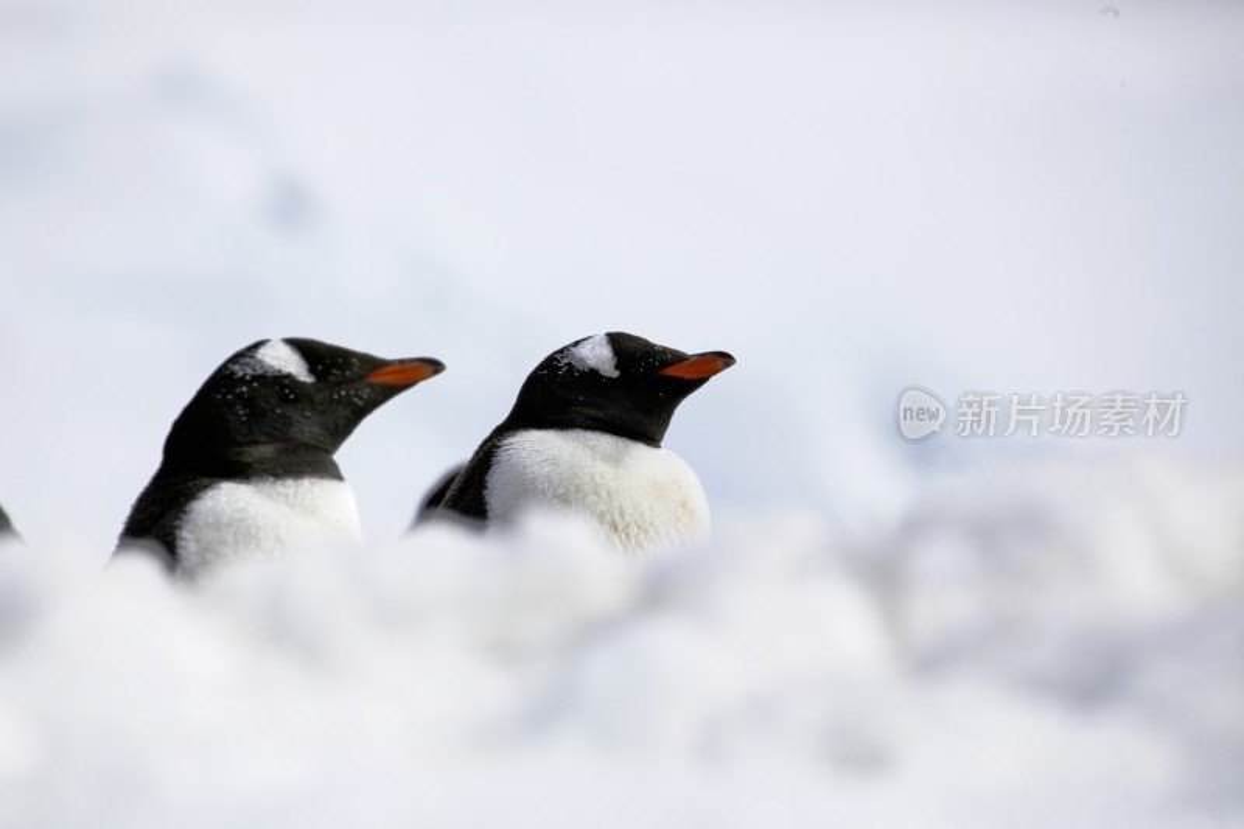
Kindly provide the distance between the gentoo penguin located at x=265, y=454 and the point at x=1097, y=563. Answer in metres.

The distance is about 0.85 metres.

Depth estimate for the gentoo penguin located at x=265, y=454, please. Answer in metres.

It's 1.86 metres away.

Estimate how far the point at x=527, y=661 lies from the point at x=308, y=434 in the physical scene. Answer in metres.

Somewhere around 0.79 metres.

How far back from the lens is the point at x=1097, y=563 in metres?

The camera is 1.16 metres from the point at x=1097, y=563.

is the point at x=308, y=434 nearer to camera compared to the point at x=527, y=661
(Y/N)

N.

